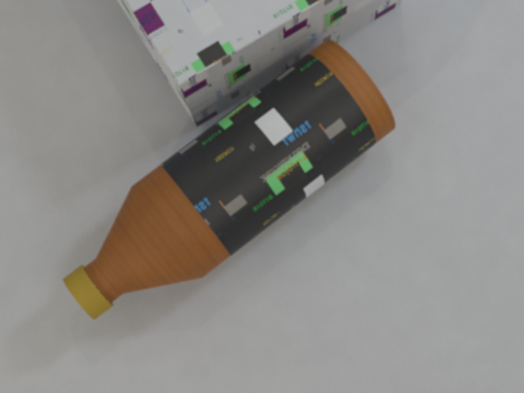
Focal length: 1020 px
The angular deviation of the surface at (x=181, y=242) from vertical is 62 degrees.
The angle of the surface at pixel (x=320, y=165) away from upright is 34 degrees.
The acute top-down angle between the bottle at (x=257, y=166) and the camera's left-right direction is 38 degrees.
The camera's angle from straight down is 11 degrees.
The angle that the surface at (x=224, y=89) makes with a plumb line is 0 degrees.
